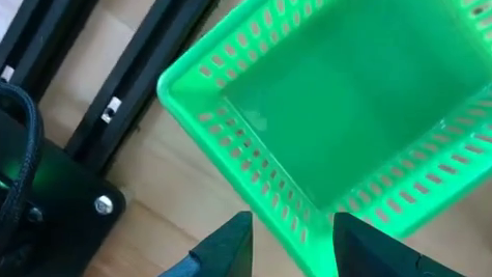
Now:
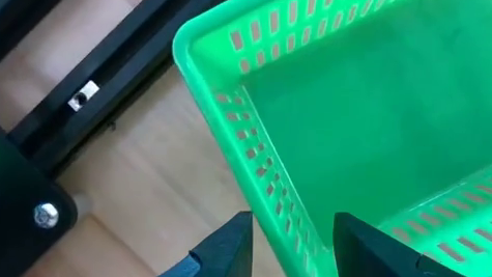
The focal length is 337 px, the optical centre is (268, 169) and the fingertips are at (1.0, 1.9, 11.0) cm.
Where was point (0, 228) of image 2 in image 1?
[73, 221]
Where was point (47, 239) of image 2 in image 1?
[107, 223]
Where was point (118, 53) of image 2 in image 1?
[130, 70]
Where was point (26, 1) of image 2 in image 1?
[53, 44]
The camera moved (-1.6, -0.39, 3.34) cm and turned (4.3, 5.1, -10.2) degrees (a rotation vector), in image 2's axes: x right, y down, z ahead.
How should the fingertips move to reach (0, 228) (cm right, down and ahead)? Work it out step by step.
In image 1: (73, 221)
Lens distortion: small, but the point shifts too little to triangulate reliably
Depth by eye ≈ 13.5 cm
Right of the camera ≈ -10.9 cm
Down from the camera ≈ 2.4 cm
Offset = (right, down, depth) − fingertips = (-10.9, 2.4, 13.5) − (1.0, 1.9, 11.0) = (-11.9, 0.5, 2.5) cm
Between the fingers? no
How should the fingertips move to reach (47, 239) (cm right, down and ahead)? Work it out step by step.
In image 1: (107, 223)
Lens distortion: small
With the camera's turn undone = (107, 223) rotated by (-4.3, -5.1, 10.2) degrees = (56, 218)
Disparity in y = 218 − 239 = -21 px
Pixels from centre = 218 − 169 = 49 px
Depth = (focal length × move down − pixels from centre × move ahead) ÷ disparity = (337 × (-0.39) − 49 × 3.34) ÷ (-21) = (-131.43 − 163.66) ÷ (-21) = -295.09 ÷ (-21) = 14.1 cm
Right of the camera = (x − centre x) × depth ÷ focal length = (47 − 268) × 14.1 ÷ 337 = -9.2 cm
Down from the camera = (y − centre y) × depth ÷ focal length = (239 − 169) × 14.1 ÷ 337 = 2.9 cm
Offset = (right, down, depth) − fingertips = (-9.2, 2.9, 14.1) − (1.0, 1.9, 11.0) = (-10.2, 1.0, 3.1) cm
Between the fingers? no
